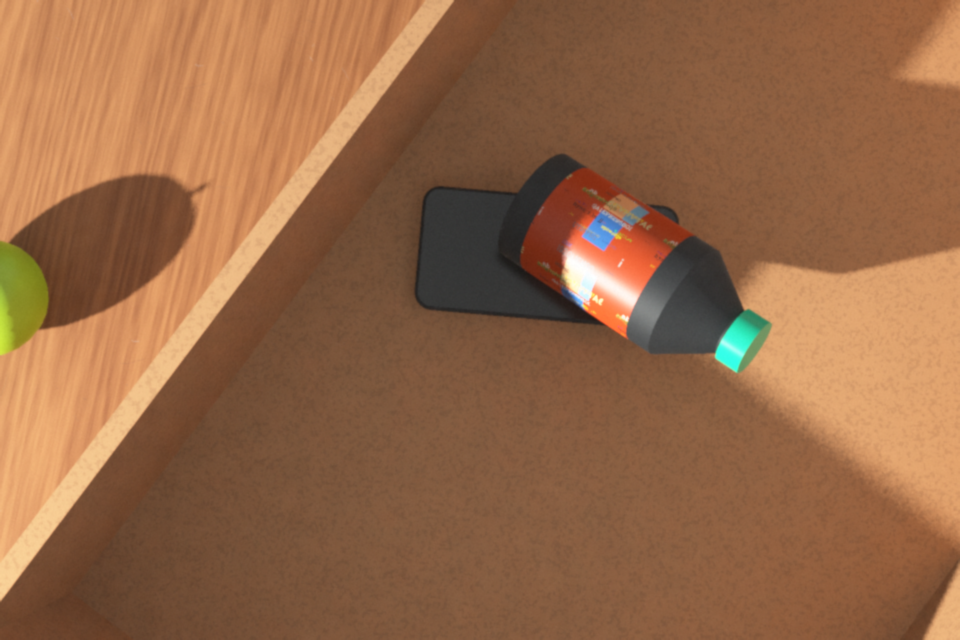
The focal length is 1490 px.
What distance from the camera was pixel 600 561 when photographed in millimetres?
820

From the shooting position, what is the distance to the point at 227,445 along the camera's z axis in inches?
32.42

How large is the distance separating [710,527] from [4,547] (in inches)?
15.34

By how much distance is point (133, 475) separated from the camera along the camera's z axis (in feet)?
2.446

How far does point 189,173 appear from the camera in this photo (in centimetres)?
83.3

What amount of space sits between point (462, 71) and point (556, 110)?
0.057 metres

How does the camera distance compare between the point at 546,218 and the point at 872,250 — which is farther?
the point at 872,250

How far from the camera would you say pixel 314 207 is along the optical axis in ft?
2.292

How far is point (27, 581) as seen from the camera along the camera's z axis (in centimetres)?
68.0

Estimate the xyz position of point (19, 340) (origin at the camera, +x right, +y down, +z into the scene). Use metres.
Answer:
(-0.245, 0.011, 0.793)

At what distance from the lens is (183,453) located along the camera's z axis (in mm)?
823

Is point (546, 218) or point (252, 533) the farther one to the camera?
point (252, 533)

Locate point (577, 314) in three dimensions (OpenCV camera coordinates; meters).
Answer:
(0.053, -0.003, 0.818)

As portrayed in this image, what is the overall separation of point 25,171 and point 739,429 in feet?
1.385

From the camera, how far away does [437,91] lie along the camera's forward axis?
2.608 ft

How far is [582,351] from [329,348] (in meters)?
0.140

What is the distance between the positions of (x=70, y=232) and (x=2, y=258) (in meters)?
0.057

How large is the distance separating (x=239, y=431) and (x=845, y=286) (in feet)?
1.131

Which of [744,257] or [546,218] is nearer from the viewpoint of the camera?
[546,218]

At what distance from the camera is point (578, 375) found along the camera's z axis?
32.48 inches

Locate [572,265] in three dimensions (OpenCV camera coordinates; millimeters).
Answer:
(47, -27, 751)
